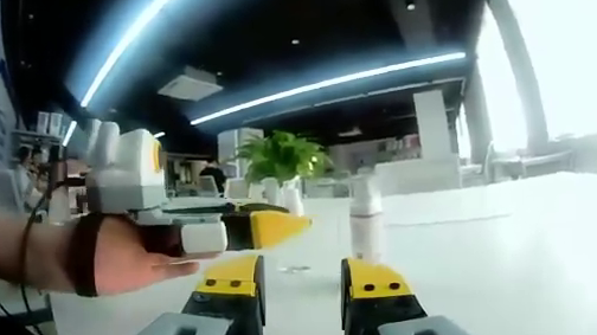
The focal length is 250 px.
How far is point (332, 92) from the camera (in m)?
4.572
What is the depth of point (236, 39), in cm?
297.8
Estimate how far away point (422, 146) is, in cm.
448.9
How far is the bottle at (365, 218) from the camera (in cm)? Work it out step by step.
True size ≈ 3.3 cm
Endpoints: (351, 219), (382, 217)
Size in the image = √((382 - 351)² + (219 - 217)²) = 31 px
Depth = focal length · true size / size in the image = 250 · 3.3 / 31 = 26.6 cm
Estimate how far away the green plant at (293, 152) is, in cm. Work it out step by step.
True size ≈ 29.3 cm
Endpoints: (248, 164), (321, 146)
Size in the image = √((321 - 248)² + (164 - 146)²) = 75 px
Depth = focal length · true size / size in the image = 250 · 29.3 / 75 = 97.7 cm
